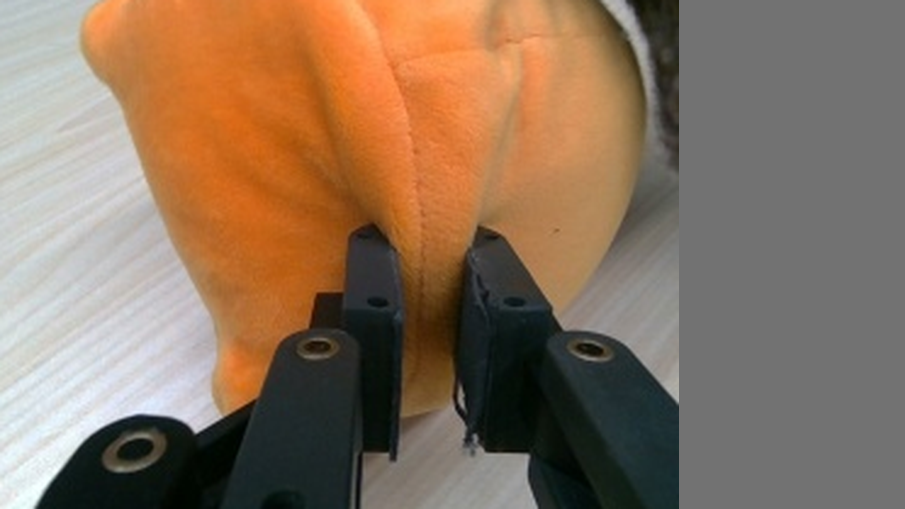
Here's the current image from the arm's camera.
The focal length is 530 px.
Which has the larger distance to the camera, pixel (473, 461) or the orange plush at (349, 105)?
pixel (473, 461)
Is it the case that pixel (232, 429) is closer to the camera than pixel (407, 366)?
yes
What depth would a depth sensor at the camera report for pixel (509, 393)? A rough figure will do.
approx. 8 centimetres
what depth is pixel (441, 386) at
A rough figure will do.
approx. 11 centimetres
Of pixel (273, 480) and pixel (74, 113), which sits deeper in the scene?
pixel (74, 113)
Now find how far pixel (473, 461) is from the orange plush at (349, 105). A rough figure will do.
approx. 10 centimetres
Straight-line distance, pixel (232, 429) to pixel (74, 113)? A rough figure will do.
approx. 23 centimetres
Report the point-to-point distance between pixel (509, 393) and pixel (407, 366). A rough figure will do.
approx. 3 centimetres
